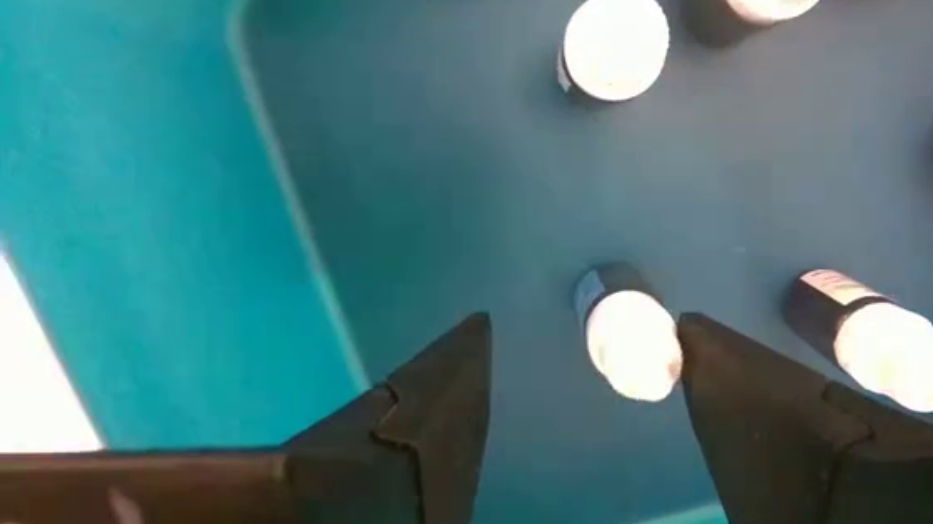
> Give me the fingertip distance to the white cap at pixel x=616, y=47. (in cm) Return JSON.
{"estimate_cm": 5.4}
